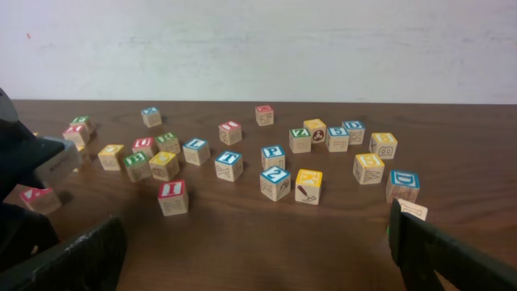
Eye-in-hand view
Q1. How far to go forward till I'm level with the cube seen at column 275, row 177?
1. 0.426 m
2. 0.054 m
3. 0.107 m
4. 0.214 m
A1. 4. 0.214 m

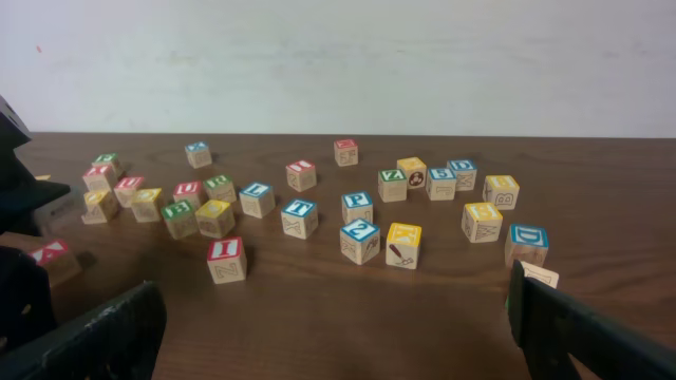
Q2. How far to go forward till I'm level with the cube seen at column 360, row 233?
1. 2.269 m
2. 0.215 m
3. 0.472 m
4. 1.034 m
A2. 2. 0.215 m

